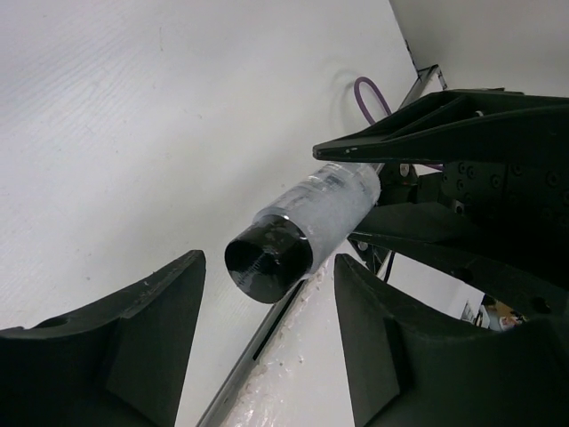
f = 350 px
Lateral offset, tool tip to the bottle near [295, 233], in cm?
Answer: 1.1cm to the right
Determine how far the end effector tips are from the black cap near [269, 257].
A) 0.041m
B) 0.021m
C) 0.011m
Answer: B
